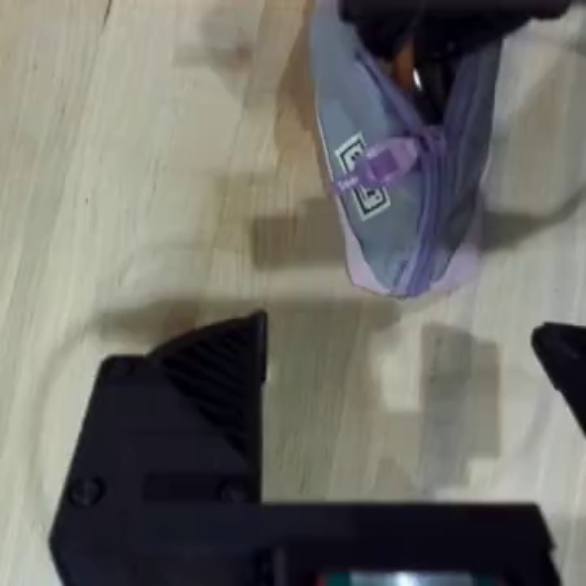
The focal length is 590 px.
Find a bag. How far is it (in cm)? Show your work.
Pixel: (406, 163)
Opposite edges: (322, 143), (485, 161)
Apparent size = sqrt((485 - 322)^2 + (161 - 143)^2) = 164 px
Actual size: about 8.4 cm
Depth = focal length * actual size / apparent size = 590 * 8.4 / 164 = 30.2 cm
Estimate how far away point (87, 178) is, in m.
0.35
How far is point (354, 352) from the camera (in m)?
0.34
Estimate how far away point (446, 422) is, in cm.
34.0
